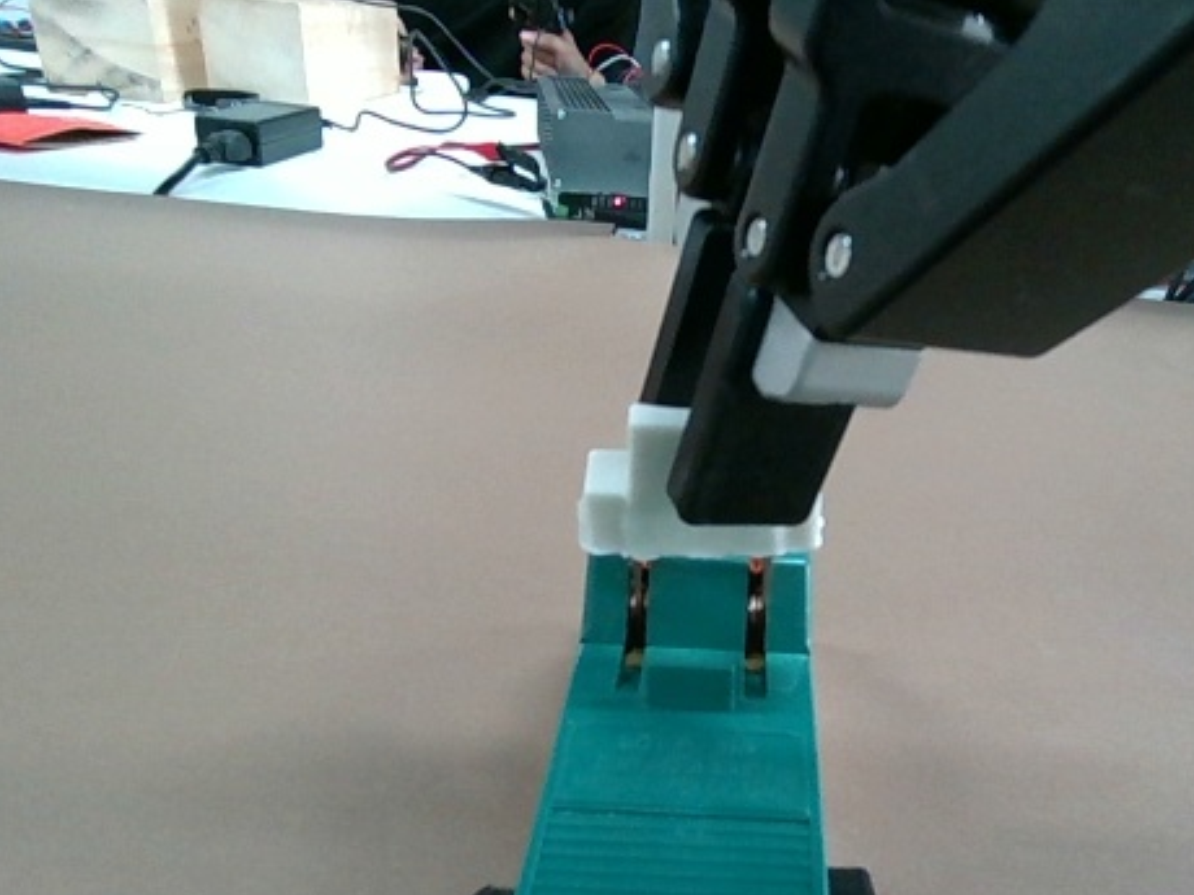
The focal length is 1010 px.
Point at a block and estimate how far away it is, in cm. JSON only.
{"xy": [323, 53], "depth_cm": 88.6}
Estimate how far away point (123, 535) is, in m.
0.251
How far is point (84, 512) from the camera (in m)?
0.260
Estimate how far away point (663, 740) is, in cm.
15.6
